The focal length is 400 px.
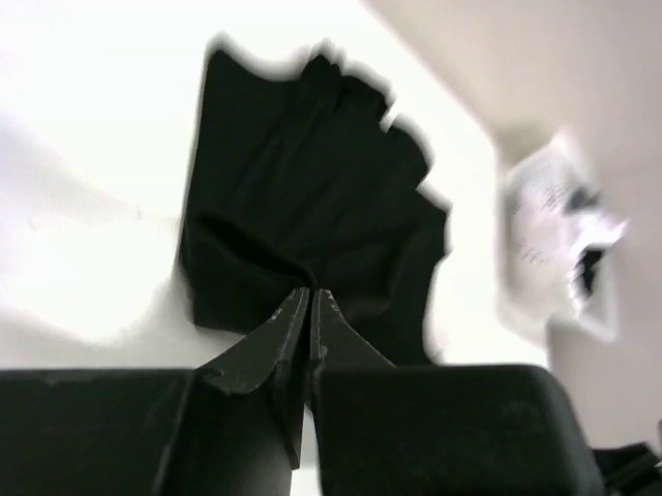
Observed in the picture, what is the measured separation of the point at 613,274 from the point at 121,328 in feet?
2.872

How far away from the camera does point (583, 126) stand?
727mm

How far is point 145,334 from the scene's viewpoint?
0.934 ft

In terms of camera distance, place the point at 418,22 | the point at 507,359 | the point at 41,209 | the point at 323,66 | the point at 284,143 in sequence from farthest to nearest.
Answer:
1. the point at 507,359
2. the point at 418,22
3. the point at 323,66
4. the point at 284,143
5. the point at 41,209

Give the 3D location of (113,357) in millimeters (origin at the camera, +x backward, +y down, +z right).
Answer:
(-269, 69, -141)

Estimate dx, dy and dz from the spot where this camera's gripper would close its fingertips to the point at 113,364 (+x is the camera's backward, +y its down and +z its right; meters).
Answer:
(-0.118, 0.057, -0.136)

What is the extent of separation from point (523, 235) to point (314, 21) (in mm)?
504

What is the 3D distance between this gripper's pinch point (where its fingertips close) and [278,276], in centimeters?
19.1

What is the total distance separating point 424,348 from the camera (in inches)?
19.67

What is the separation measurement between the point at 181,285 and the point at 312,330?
23.3cm

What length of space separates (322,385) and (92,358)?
0.279m

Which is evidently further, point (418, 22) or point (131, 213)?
point (418, 22)

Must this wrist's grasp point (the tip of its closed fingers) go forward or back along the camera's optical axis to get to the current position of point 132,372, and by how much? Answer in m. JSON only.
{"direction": "back", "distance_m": 0.115}

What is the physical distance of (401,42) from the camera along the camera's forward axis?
1.946ft

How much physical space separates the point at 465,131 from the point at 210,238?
1.768ft

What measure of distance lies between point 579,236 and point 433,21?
1.461 ft

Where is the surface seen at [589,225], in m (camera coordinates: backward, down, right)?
(-0.754, -0.053, 0.502)

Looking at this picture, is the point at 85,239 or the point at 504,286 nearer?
the point at 85,239

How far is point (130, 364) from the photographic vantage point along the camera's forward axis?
0.903 feet

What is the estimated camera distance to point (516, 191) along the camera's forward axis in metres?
0.761

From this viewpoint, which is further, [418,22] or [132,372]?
[418,22]

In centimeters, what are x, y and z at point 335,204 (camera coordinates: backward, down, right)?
(-43.4, -5.3, 1.3)

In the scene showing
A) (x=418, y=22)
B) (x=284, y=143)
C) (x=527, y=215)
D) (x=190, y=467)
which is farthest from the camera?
(x=527, y=215)

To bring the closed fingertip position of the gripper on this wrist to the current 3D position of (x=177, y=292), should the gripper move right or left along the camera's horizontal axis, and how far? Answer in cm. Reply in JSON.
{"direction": "left", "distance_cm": 10.6}

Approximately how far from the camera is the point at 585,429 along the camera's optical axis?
735 mm

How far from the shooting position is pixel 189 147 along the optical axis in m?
0.333

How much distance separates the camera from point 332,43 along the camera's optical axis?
483 mm
